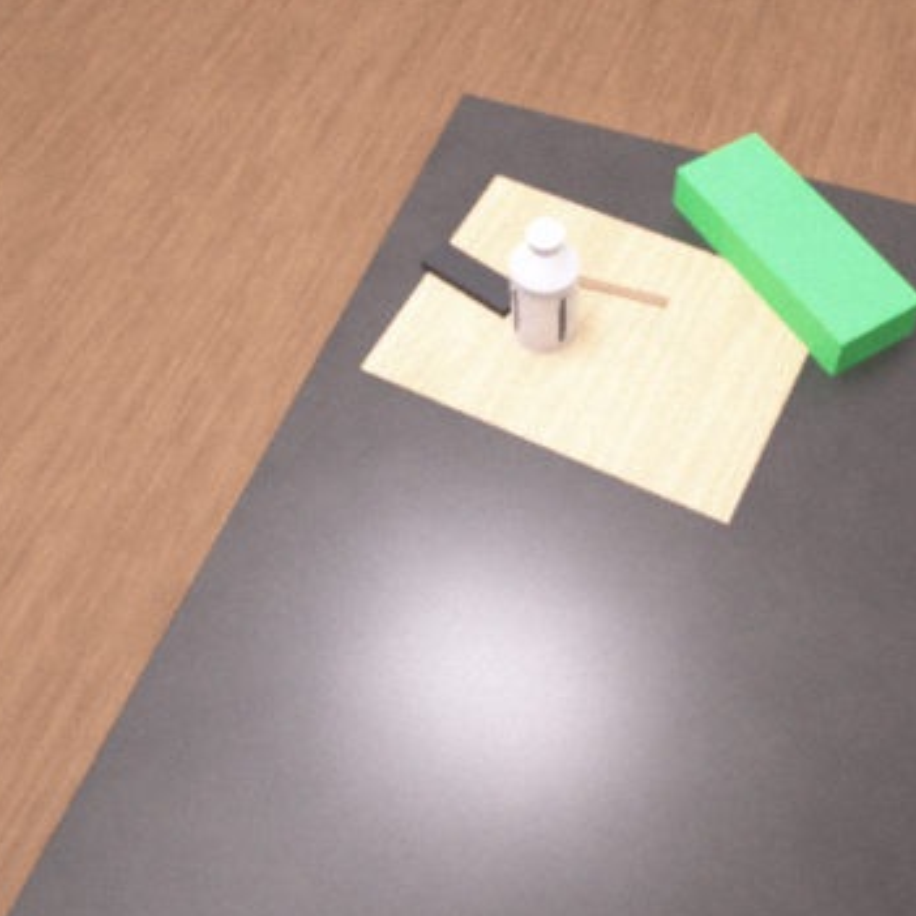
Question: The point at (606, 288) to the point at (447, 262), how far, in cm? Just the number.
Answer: 15

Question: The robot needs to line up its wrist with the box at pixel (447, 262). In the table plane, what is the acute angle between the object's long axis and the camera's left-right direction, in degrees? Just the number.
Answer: 40

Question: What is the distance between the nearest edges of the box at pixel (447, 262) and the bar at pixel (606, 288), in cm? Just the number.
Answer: 3

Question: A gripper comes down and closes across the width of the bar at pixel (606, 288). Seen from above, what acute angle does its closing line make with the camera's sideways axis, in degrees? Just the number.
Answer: 65

